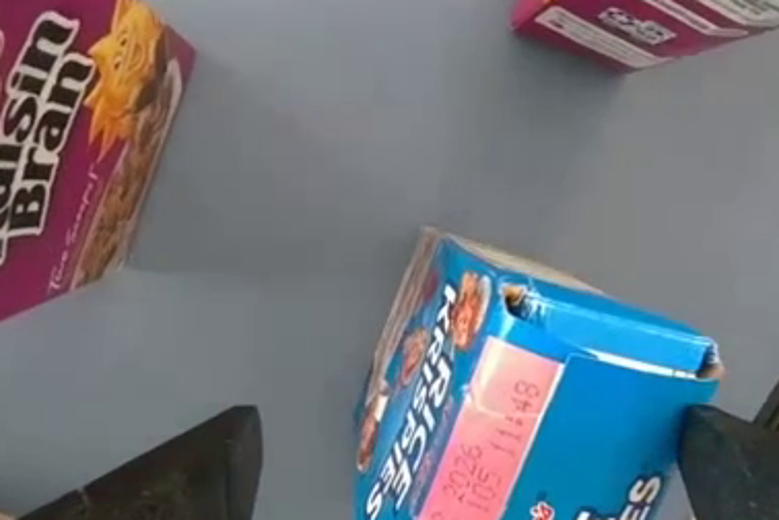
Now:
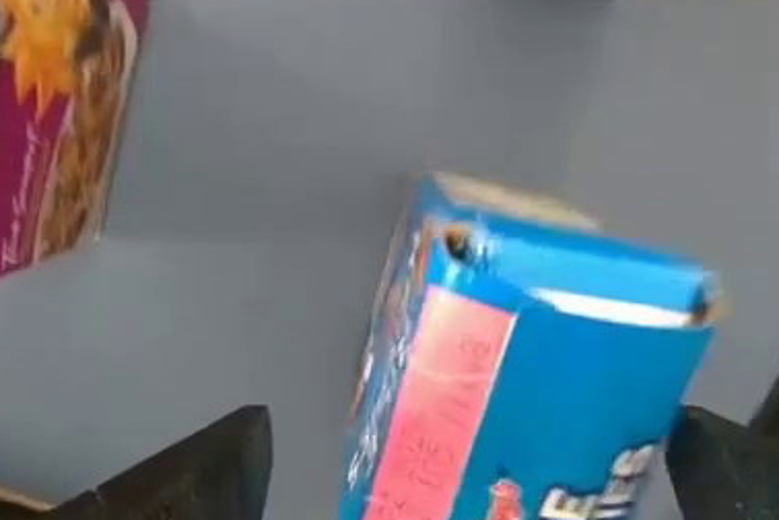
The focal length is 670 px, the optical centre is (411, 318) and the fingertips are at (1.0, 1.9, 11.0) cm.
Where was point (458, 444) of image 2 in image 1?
[507, 471]
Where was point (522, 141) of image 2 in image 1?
[520, 209]
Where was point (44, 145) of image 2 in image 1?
[99, 183]
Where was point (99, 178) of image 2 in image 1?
[132, 214]
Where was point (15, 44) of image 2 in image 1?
[96, 95]
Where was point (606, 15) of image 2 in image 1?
[606, 109]
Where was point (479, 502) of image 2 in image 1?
out of view
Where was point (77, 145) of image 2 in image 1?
[122, 184]
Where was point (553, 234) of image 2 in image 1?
[588, 299]
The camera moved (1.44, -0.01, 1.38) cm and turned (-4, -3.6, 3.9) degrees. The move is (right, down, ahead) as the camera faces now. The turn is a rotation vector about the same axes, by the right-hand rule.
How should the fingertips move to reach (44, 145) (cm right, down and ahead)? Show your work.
In image 1: (99, 183)
Lens distortion: small
Corrected for the turn = (99, 183) rotated by (4, 3.6, -3.9) degrees = (135, 158)
Disparity in x = 135 - 44 = 91 px
Pixels from centre = 135 - 411 = -276 px
Depth = (focal length · move right - pixels from centre · move ahead) / disparity = (670 · 1.44 - (-276) · 1.38) / 91 = (964.8 - (-380.88)) / 91 = 1345.68 / 91 = 14.8 cm
Right of the camera = (x - centre x) · depth / focal length = (44 - 411) · 14.8 / 670 = -8.1 cm
Down from the camera = (y - centre y) · depth / focal length = (145 - 318) · 14.8 / 670 = -3.8 cm
Offset = (right, down, depth) - fingertips = (-8.1, -3.8, 14.8) - (1.0, 1.9, 11.0) = (-9.1, -5.7, 3.8) cm
If I closed now, would that point be between the fingertips? no
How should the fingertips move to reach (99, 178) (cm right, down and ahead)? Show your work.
In image 1: (132, 214)
Lens distortion: small
Corrected for the turn = (132, 214) rotated by (4, 3.6, -3.9) degrees = (169, 186)
Disparity in x = 169 - 99 = 70 px
Pixels from centre = 169 - 411 = -242 px
Depth = (focal length · move right - pixels from centre · move ahead) / disparity = (670 · 1.44 - (-242) · 1.38) / 70 = (964.8 - (-333.96)) / 70 = 1298.76 / 70 = 18.6 cm
Right of the camera = (x - centre x) · depth / focal length = (99 - 411) · 18.6 / 670 = -8.7 cm
Down from the camera = (y - centre y) · depth / focal length = (178 - 318) · 18.6 / 670 = -3.9 cm
Offset = (right, down, depth) - fingertips = (-8.7, -3.9, 18.6) - (1.0, 1.9, 11.0) = (-9.7, -5.8, 7.6) cm
If I closed now, would that point be between the fingertips? no
